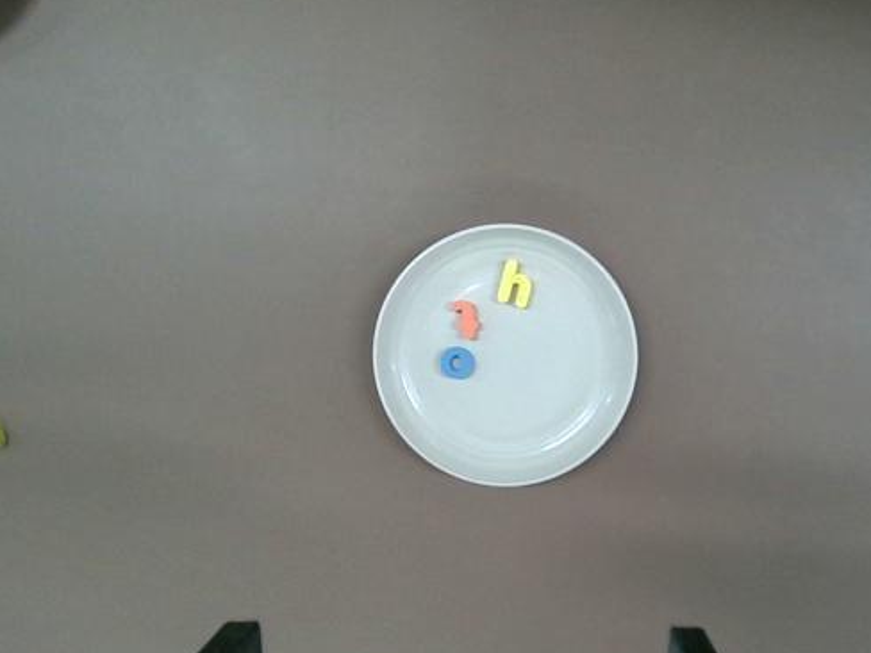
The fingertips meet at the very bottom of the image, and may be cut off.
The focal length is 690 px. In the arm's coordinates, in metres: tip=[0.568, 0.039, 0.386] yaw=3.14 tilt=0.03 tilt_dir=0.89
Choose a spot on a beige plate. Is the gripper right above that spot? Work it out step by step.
Beige plate: pixel (530, 414)
Going straight down, the gripper lands at: (506, 398)
Error right in the image ≈ 0.019 m
Error up in the image ≈ -0.013 m
Image right, in the arm's axes = (cos(yaw), sin(yaw)) = (cos(3.14), sin(3.14)) = (-1.000, 0.002)
Image up, in the arm's axes = (-sin(yaw), cos(yaw)) = (-0.002, -1.000)
Move = error right * image right + error up * image up = 0.019 * (-1.000, 0.002) + (-0.013) * (-0.002, -1.000) = (-0.019, 0.013) m
Target = tip + move = (0.568, 0.039) + (-0.019, 0.013) = (0.549, 0.052) m
Distance to move = sqrt((-0.019)^2 + 0.013^2) = 0.023 m
Lined up (within 0.02 m)? 0.023 >= 0.02, so no
